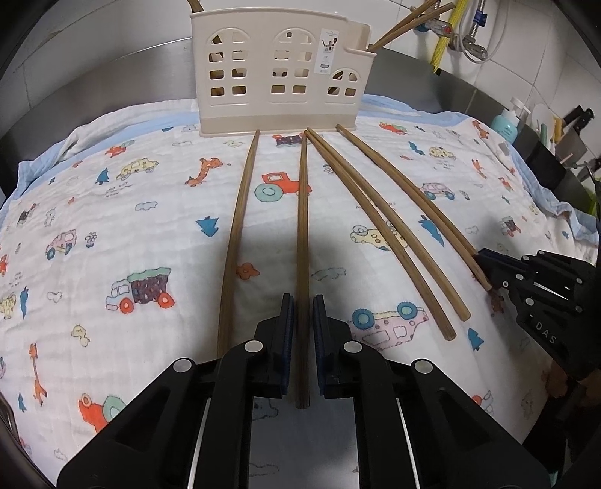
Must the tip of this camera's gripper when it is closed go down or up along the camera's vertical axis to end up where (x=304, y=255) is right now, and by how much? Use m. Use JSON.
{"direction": "up", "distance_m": 0.027}

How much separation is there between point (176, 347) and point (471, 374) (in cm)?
18.6

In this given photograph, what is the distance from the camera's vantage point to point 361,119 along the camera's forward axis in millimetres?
295

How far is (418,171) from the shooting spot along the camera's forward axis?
0.753 feet

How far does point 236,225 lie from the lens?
15.3 centimetres

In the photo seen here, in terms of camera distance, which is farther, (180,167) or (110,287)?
(180,167)

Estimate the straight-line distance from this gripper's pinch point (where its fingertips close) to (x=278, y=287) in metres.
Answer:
0.017

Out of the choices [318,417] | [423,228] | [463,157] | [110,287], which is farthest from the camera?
[463,157]

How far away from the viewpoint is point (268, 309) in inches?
4.90

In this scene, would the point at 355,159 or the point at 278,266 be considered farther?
the point at 355,159

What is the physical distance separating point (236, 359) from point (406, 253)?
13.3 centimetres

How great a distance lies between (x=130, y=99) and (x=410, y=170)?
15.19 inches

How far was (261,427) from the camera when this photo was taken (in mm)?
86

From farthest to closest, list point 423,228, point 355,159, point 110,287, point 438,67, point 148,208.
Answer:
point 438,67, point 355,159, point 423,228, point 148,208, point 110,287

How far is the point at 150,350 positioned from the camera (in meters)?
0.098

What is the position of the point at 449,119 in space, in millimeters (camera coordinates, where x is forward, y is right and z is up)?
(380, 322, 272)

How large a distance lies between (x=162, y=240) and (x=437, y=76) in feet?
1.855

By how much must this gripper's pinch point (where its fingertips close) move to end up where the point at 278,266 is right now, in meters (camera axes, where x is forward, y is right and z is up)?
(0.010, -0.014, 0.021)

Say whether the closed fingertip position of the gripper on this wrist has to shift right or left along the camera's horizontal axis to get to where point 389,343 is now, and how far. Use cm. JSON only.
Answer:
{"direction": "right", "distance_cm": 5.1}

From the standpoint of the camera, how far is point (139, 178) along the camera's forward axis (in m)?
0.173

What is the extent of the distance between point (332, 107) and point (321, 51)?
0.237 ft

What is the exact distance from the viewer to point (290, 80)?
191 millimetres

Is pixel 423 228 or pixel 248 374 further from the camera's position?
pixel 423 228

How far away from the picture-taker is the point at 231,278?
0.131 metres

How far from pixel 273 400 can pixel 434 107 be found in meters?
0.599

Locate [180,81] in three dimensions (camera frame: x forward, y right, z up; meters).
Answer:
(0.229, -0.170, 0.224)

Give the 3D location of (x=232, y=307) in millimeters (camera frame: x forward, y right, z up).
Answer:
(122, -39, -36)
